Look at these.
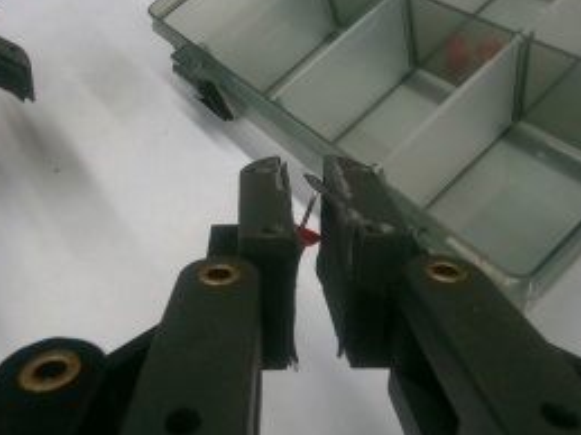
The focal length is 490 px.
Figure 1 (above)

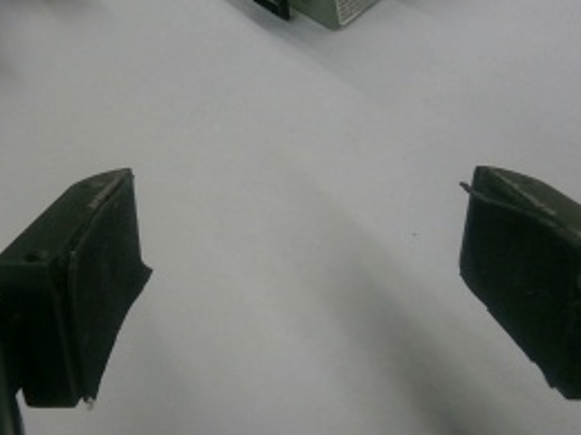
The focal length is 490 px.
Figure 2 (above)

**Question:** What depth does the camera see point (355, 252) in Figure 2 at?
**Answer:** Around 162 mm.

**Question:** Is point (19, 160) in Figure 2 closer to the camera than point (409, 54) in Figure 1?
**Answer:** No.

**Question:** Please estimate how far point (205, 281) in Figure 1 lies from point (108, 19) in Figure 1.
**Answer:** Around 292 mm.

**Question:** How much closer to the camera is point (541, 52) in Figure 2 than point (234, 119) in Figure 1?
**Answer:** 36 mm.

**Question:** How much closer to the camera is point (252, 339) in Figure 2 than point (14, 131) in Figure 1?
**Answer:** 127 mm.

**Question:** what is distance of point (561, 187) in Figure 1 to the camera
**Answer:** Around 164 mm.

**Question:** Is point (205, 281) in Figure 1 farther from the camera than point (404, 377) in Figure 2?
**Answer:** No.

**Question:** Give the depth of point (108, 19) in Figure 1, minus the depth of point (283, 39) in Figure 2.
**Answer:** 73 mm.

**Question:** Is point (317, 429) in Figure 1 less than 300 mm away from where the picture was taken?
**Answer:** Yes.

